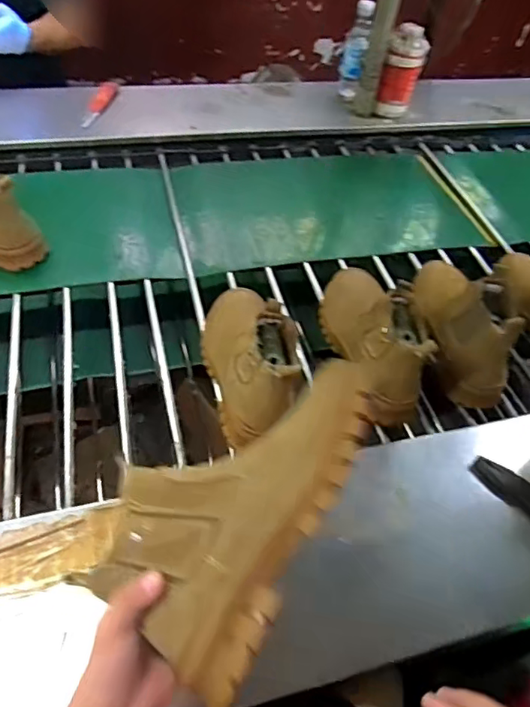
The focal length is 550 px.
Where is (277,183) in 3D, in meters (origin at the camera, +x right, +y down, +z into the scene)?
(0.029, -0.394, 1.273)

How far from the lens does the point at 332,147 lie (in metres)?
1.367

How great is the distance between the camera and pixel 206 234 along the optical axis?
1.079 meters

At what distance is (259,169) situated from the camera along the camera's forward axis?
1.285 meters

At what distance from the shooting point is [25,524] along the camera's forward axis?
2.019ft

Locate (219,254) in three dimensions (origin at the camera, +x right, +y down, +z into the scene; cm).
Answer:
(-8.6, -18.6, 103.6)

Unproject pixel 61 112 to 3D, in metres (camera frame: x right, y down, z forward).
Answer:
(-0.592, -0.701, 1.596)

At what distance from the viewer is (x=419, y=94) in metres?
1.607

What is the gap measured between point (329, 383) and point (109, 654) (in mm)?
257

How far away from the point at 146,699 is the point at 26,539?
270 mm

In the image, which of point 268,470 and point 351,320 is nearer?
point 268,470

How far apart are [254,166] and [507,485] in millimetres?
904

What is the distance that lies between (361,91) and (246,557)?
1.340 m

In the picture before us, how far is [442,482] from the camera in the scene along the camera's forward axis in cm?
71.8

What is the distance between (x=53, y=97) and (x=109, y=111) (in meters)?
0.400

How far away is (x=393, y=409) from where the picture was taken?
2.585 ft

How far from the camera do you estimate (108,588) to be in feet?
1.351

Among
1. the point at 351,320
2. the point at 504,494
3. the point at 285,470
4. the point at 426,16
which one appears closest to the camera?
the point at 285,470

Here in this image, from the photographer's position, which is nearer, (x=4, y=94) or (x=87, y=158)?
(x=87, y=158)

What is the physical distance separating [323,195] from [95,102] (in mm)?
580

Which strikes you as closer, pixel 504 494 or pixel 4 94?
pixel 504 494

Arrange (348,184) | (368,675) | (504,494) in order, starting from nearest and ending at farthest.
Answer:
1. (368,675)
2. (504,494)
3. (348,184)

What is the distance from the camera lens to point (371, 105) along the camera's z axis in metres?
1.412
